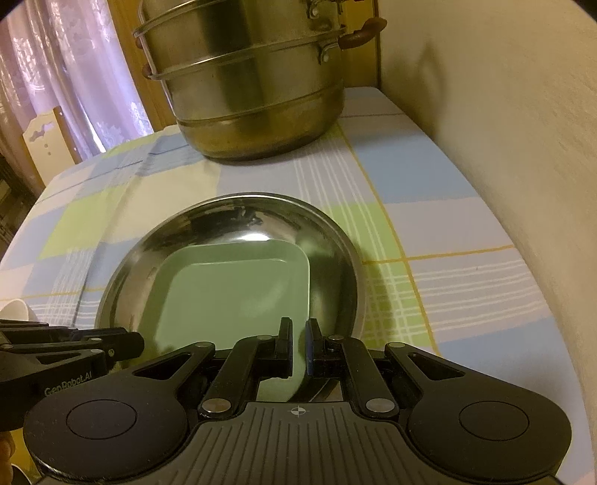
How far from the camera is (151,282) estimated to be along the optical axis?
0.755 feet

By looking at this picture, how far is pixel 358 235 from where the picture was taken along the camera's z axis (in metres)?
0.25

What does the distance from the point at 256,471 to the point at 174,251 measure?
23.8 cm

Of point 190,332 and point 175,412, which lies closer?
point 175,412

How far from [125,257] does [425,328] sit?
0.26 meters

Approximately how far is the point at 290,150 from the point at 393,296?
0.808ft

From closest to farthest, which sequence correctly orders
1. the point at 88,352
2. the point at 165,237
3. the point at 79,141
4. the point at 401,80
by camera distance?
the point at 88,352 → the point at 165,237 → the point at 401,80 → the point at 79,141

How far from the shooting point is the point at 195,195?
33.0cm

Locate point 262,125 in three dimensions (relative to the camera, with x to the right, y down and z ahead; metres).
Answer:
(-0.039, -0.159, 0.305)

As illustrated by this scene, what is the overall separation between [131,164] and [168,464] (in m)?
0.54

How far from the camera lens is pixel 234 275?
0.23 m

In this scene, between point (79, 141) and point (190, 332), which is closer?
point (190, 332)

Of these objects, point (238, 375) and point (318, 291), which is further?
point (318, 291)

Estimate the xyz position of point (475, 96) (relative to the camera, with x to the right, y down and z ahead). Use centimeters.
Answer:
(19.9, -18.1, 22.4)

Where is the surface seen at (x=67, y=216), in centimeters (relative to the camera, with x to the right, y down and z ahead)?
(-41.8, -7.9, 38.2)

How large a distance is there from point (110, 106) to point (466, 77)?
1.67m

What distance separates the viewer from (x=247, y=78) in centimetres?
25.9

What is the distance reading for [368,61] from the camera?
1.503ft

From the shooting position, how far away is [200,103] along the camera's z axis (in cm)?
28.6

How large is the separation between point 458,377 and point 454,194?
0.26 meters

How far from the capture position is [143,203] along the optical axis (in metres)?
0.34

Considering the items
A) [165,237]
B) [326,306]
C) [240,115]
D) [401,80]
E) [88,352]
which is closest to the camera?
[88,352]

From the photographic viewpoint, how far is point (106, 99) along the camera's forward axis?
1.10 m
